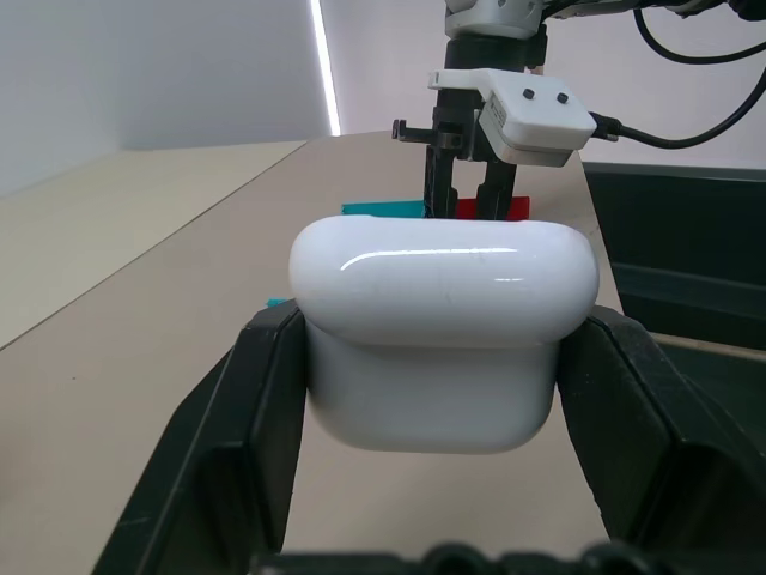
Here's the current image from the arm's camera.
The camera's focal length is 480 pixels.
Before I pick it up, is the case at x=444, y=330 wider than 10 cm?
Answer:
No
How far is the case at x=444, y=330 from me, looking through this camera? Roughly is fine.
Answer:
The camera is 8 cm from the case at x=444, y=330.
